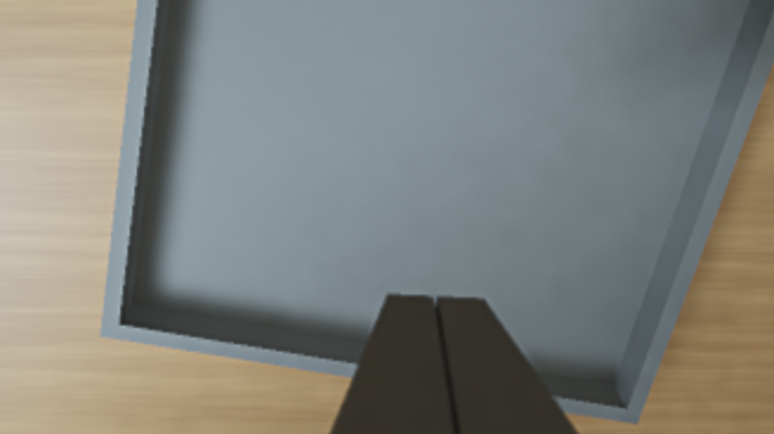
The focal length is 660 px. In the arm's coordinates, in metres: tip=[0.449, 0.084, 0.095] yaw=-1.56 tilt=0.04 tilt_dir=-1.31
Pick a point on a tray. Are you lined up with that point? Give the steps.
Tray: at (425, 104)
Spot straight below the gripper: (400, 165)
Gap right in the image ≈ 0.005 m
Gap up in the image ≈ 0.016 m
Image right, in the arm's axes = (cos(yaw), sin(yaw)) = (cos(-1.56), sin(-1.56)) = (0.011, -1.000)
Image up, in the arm's axes = (-sin(yaw), cos(yaw)) = (1.000, 0.011)
Move = gap right * image right + gap up * image up = 0.005 * (0.011, -1.000) + 0.016 * (1.000, 0.011) = (0.016, -0.005) m
Goal = tip + move = (0.449, 0.084) + (0.016, -0.005) = (0.465, 0.079) m
Length of the move = sqrt(0.016^2 + (-0.005)^2) = 0.017 m
Lined up (within 0.02 m)? 0.017 < 0.02, so yes
